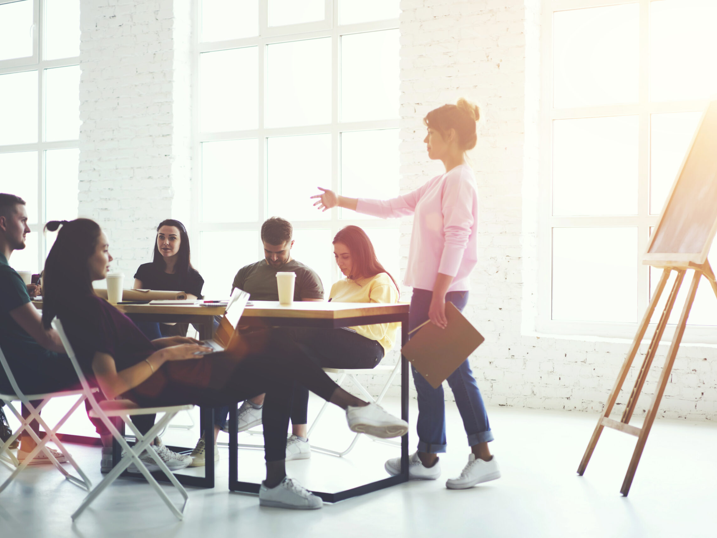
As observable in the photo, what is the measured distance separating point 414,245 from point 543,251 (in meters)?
2.14

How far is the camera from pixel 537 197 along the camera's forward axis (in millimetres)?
4781

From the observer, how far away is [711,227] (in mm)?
2606

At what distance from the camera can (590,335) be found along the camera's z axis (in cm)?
466

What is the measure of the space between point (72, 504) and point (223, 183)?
3535mm

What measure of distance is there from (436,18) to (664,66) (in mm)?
1452

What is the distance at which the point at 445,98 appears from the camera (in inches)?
186

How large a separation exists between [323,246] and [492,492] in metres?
2.94

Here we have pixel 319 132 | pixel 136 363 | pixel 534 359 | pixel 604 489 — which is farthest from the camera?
pixel 319 132

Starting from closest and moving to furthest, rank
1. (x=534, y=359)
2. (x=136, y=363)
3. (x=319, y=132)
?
(x=136, y=363), (x=534, y=359), (x=319, y=132)

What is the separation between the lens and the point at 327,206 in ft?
10.4

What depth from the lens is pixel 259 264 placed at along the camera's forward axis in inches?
146

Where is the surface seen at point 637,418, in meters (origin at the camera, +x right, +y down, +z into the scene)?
(1.62, 0.87, 4.19)

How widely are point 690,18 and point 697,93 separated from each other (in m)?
0.47

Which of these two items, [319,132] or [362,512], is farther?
[319,132]

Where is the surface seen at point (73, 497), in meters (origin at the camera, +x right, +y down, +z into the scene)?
(-1.06, 0.85, 2.67)

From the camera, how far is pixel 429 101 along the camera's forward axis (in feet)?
15.7

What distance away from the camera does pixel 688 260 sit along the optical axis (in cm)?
268

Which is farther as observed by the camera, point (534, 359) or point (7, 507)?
point (534, 359)

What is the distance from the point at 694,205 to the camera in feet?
9.13

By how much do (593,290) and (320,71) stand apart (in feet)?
8.31

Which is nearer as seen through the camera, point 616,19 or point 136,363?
point 136,363

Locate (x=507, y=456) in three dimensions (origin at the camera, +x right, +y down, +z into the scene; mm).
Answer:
(679, 856, 3294)
